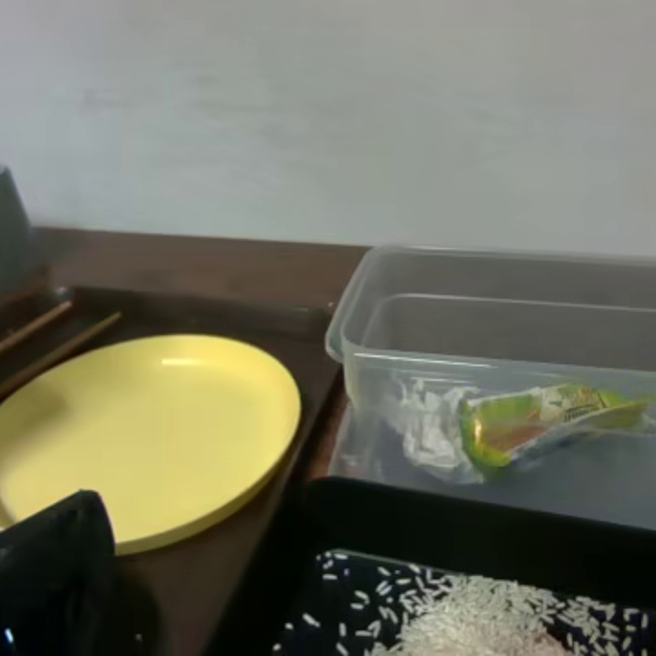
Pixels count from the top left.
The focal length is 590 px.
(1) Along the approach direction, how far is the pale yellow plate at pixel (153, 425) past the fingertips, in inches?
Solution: The approach depth from the fingertips to the pale yellow plate at pixel (153, 425) is about 9.2 in.
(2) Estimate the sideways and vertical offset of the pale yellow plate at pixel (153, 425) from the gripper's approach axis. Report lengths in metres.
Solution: In gripper coordinates, pointing the fingers straight at the pale yellow plate at pixel (153, 425) calls for a shift of 0.148 m left and 0.137 m down.
